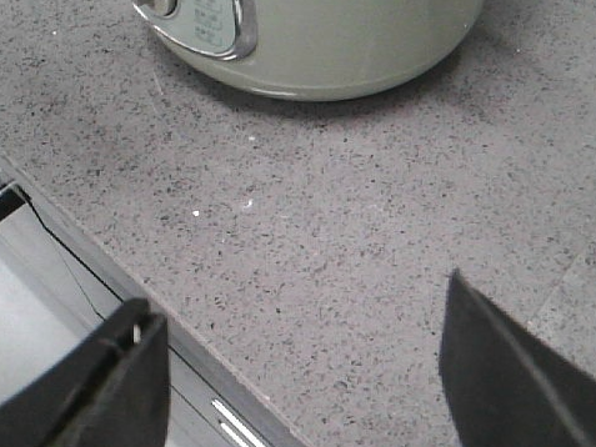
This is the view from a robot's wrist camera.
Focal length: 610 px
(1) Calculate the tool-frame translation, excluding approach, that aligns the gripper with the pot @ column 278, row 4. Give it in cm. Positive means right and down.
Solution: [-1.1, -4.0]
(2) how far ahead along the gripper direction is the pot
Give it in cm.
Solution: 23.0
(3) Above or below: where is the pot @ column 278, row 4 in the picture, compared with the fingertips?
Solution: above
